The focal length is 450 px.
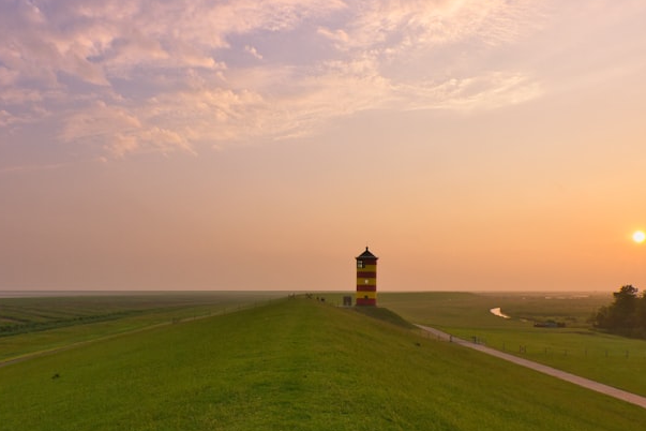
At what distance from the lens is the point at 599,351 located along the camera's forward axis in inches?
2645

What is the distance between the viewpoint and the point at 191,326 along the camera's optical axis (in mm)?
41800

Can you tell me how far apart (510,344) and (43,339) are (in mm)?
67119

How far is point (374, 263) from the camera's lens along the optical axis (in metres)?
65.4

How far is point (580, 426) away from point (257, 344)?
48.5 feet

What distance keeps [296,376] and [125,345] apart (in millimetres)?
24518

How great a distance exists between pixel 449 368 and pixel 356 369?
11.2 m

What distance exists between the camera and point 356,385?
50.3 ft

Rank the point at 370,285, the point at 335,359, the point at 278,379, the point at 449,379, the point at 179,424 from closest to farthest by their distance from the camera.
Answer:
1. the point at 179,424
2. the point at 278,379
3. the point at 335,359
4. the point at 449,379
5. the point at 370,285

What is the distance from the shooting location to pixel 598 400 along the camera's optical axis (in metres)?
29.2

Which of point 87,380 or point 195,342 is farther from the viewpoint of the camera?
point 195,342

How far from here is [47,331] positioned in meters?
72.7

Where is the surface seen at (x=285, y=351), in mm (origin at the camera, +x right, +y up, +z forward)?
(-1762, -6251, 19802)

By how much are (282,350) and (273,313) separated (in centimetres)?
1871

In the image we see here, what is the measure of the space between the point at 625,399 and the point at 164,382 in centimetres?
3354

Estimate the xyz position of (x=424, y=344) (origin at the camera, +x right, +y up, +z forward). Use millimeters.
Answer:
(8081, -10837, 36877)

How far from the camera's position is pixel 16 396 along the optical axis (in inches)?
804

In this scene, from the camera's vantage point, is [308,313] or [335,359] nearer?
[335,359]

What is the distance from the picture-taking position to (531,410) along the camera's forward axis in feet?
65.7

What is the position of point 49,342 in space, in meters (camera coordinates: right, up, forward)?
(-35.28, -16.66, 54.10)

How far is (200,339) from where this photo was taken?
1176 inches

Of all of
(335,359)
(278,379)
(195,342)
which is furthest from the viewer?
(195,342)

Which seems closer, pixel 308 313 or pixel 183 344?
pixel 183 344
